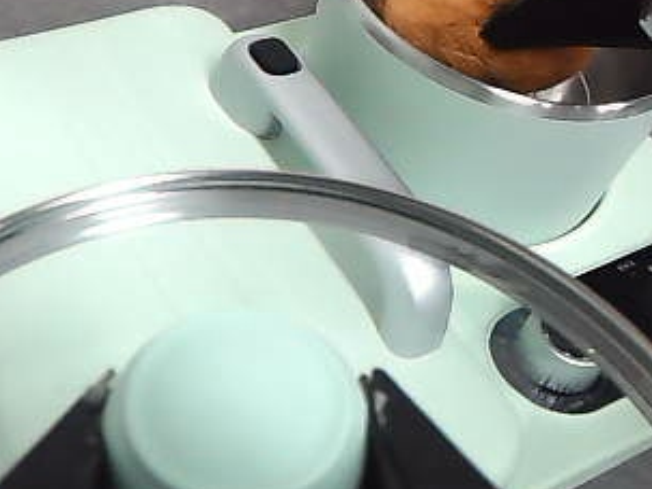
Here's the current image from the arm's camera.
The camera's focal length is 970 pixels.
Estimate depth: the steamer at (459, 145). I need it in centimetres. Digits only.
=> 38.0
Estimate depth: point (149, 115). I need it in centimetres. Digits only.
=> 39.2
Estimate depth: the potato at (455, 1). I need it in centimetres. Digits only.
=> 41.2
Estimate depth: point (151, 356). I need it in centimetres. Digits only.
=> 11.3
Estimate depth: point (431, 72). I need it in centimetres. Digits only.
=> 36.3
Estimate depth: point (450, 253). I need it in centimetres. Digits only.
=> 18.6
